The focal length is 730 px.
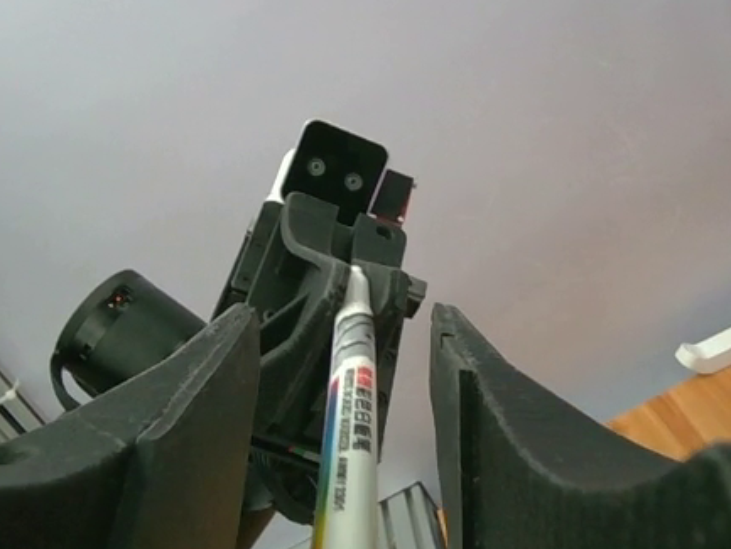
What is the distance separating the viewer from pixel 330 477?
12.5 centimetres

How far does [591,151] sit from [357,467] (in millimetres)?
632

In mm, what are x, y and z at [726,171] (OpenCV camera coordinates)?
(364, -104, 716)

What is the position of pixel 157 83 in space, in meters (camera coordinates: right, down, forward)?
(-0.185, -0.171, 0.639)

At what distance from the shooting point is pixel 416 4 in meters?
0.633

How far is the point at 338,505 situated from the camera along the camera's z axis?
4.64 inches

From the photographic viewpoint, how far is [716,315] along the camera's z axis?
772 mm

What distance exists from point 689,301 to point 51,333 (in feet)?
2.144

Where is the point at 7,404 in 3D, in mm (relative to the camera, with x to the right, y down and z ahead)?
(-345, 125, 709)

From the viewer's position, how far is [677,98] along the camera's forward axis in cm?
68.5

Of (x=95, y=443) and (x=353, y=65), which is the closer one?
(x=95, y=443)

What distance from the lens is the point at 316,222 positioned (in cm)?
27.7

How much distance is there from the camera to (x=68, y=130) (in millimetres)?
647

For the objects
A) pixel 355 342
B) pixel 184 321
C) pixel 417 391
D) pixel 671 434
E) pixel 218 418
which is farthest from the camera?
pixel 417 391

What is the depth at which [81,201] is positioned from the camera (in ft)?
2.202

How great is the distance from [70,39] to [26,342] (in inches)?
11.69

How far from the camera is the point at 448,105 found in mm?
669

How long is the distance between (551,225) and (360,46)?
25.8cm

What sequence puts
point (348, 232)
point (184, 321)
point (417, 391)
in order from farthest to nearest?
point (417, 391)
point (184, 321)
point (348, 232)

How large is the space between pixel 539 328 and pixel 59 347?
54.1 cm

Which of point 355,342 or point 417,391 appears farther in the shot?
point 417,391

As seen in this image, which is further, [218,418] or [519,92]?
[519,92]

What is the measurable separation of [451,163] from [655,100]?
20.7 cm
